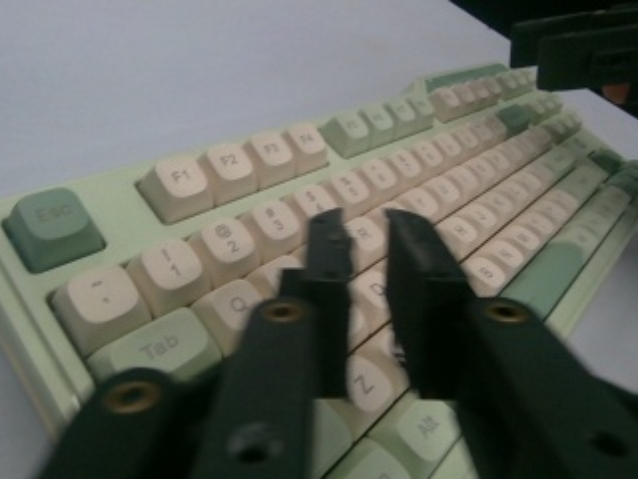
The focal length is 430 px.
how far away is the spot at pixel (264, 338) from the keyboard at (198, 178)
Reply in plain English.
Straight line: 8.5cm.
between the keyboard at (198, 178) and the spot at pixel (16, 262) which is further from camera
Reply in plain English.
Farther: the keyboard at (198, 178)
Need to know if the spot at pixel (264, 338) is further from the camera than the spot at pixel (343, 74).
No
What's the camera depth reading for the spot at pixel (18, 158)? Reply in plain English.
Roughly 17.0cm from the viewpoint.
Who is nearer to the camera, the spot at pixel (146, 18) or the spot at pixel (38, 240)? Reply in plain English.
That would be the spot at pixel (38, 240).
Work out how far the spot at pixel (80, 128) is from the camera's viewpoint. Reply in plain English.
It's about 19.2cm away.
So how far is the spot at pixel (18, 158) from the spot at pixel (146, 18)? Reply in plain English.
My estimate is 15.3cm.
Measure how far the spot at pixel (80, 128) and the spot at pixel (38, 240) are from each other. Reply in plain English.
Roughly 10.4cm in a straight line.
